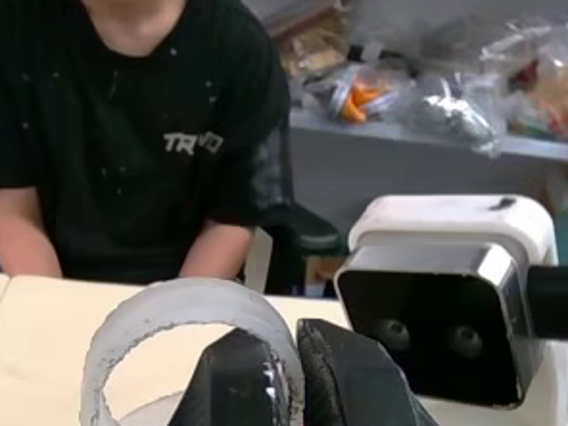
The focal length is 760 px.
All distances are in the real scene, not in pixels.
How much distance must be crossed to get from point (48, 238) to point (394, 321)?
827mm

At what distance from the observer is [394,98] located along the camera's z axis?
4.825ft

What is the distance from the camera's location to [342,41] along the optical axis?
5.014ft

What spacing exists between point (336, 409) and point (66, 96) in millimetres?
873

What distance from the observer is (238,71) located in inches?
36.63

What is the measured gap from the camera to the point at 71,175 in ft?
2.988

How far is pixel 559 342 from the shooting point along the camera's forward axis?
16.9 centimetres

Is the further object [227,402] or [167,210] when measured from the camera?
[167,210]

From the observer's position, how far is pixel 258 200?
95.1 cm

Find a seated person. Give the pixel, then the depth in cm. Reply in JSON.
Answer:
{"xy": [104, 58], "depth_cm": 89.4}

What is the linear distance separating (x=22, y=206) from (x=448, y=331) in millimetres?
826

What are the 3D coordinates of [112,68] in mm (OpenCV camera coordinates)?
(-203, -170, 896)

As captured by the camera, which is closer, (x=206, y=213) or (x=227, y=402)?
(x=227, y=402)

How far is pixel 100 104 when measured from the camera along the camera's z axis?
89.7cm

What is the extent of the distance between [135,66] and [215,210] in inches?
7.89

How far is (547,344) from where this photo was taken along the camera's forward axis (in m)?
0.175

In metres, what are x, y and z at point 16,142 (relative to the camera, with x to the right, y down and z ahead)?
(-0.323, -0.084, 0.897)
